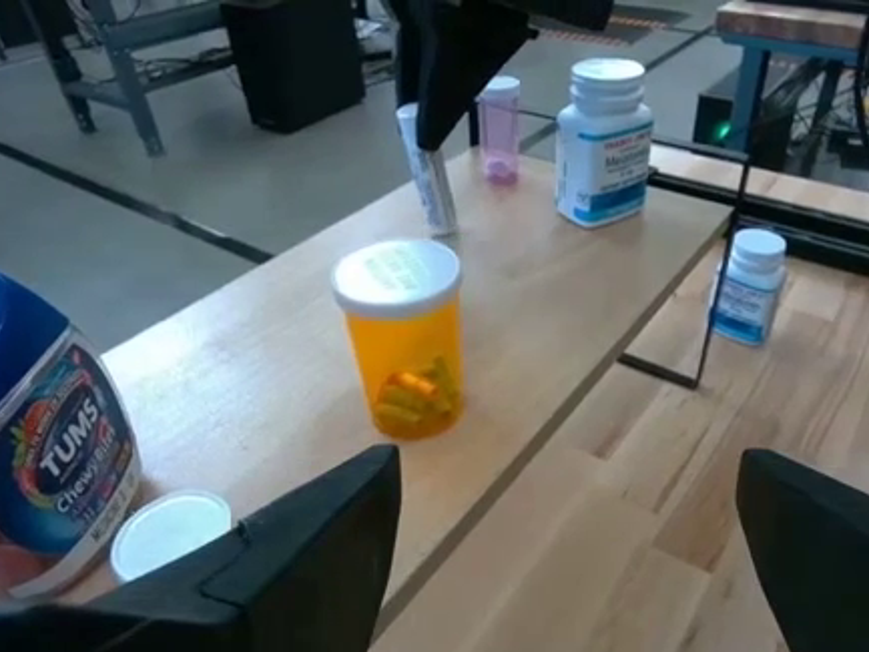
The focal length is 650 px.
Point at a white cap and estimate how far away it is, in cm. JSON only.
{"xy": [396, 279], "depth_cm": 22.1}
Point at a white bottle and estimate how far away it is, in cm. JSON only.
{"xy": [607, 119], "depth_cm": 34.1}
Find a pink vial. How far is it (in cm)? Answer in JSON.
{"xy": [500, 99], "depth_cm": 40.1}
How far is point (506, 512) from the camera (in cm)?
40.4
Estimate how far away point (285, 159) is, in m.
2.991
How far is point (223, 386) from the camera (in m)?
0.275
